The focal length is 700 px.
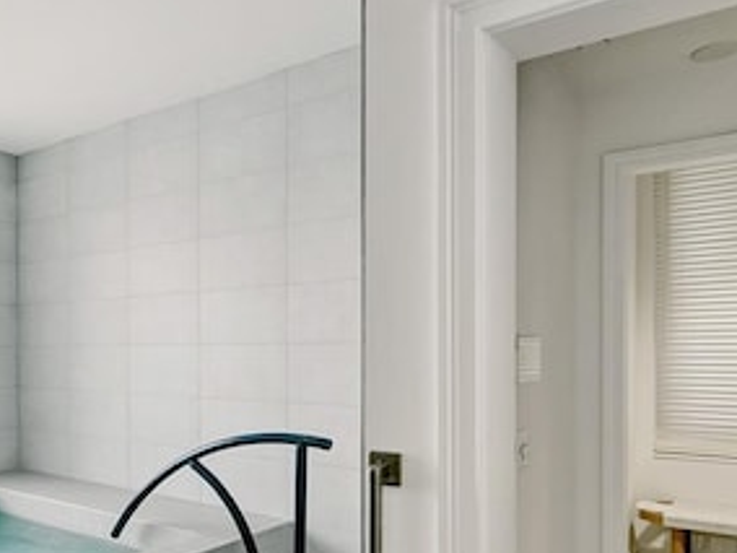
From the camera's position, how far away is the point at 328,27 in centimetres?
350

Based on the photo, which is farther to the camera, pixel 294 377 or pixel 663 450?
pixel 663 450

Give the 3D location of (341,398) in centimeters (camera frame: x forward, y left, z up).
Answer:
(355, 16, -63)

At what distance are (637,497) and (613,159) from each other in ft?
9.49

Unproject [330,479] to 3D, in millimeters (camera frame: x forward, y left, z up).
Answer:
(3513, 212, -1034)

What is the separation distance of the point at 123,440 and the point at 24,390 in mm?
1161

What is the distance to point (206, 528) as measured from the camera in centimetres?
342

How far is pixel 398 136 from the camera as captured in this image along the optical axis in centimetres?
154

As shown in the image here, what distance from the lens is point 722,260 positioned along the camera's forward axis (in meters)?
4.83

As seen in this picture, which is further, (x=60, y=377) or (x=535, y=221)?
(x=60, y=377)

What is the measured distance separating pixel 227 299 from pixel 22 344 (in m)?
2.12

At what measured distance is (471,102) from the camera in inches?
57.7

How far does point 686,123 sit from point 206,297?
2519 mm

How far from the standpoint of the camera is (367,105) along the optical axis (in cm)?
159

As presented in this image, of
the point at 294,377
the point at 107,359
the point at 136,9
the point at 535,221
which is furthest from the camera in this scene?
the point at 107,359

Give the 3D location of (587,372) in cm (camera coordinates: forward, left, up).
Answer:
(265, -74, -35)

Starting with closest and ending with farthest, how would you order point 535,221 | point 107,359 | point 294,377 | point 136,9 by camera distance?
point 535,221, point 136,9, point 294,377, point 107,359

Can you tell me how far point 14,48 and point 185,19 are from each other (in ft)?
3.03

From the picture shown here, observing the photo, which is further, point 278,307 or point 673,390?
point 673,390

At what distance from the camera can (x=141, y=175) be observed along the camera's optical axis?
14.6 ft

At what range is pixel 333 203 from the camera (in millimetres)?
3671

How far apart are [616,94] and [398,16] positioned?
1.45m

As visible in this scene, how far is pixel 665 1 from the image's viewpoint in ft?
4.49
